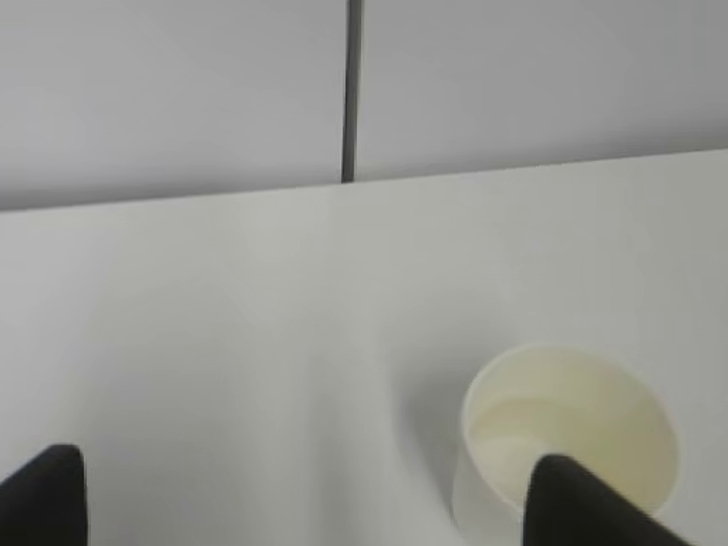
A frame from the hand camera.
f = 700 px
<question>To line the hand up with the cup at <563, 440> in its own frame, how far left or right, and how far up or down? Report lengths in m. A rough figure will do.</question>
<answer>Shift 0.11 meters right and 0.09 meters down.</answer>
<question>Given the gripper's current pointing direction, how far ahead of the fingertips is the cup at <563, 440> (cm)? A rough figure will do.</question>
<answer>That'd be 16 centimeters.</answer>
